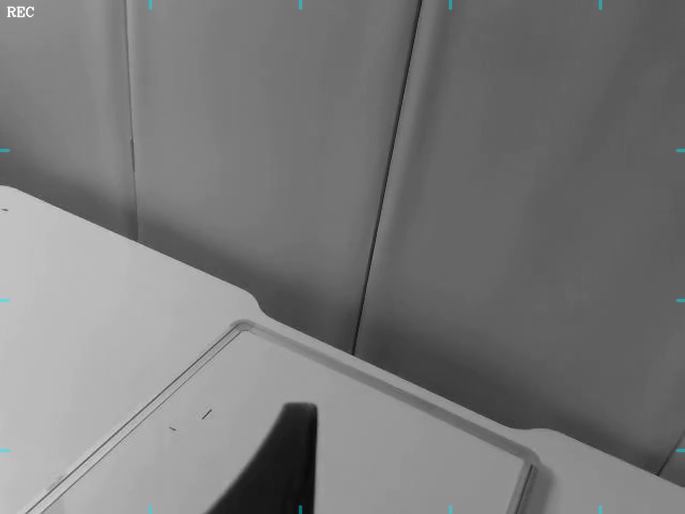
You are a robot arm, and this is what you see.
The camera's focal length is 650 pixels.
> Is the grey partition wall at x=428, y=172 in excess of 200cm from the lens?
no
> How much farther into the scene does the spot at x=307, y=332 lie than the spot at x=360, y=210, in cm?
14.2
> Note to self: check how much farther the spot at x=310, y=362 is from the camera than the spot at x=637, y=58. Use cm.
21.6
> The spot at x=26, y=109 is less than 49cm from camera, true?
no
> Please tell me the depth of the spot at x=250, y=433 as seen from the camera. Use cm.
67.2
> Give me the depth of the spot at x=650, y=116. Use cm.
57.2
